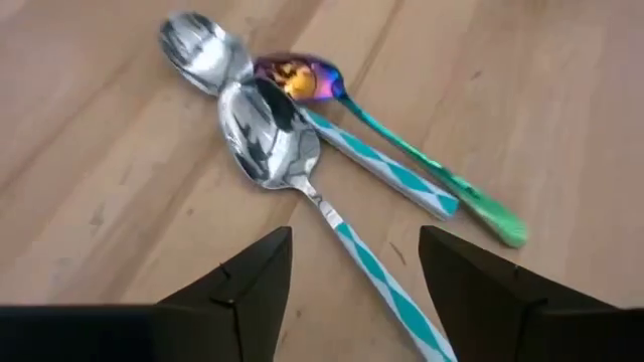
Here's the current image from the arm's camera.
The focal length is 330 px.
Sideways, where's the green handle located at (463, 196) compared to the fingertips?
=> 6.2 centimeters to the right
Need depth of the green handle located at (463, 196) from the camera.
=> roughly 16.8 centimeters
